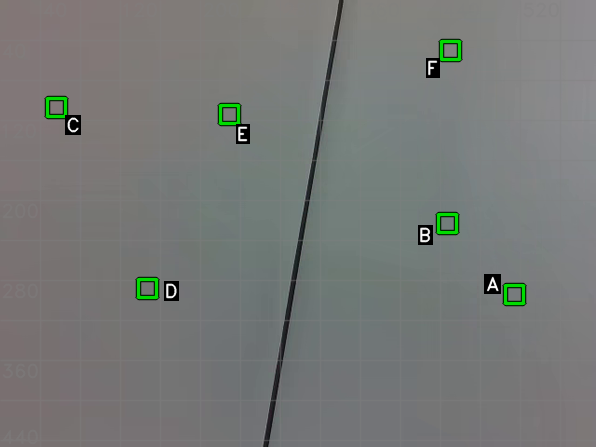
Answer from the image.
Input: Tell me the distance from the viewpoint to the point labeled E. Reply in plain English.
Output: Approximately 43.9 centimetres.
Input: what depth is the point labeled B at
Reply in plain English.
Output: About 42.3 centimetres.
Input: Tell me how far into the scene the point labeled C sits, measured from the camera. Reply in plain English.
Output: About 41.2 centimetres.
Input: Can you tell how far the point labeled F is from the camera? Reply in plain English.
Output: That's 47.0 centimetres.
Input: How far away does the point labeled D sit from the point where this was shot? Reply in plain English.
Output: It's about 39.1 centimetres away.
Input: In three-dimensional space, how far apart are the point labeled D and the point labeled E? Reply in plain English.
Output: Around 14.7 centimetres, point to point.
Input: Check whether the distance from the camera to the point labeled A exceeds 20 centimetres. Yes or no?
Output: Yes
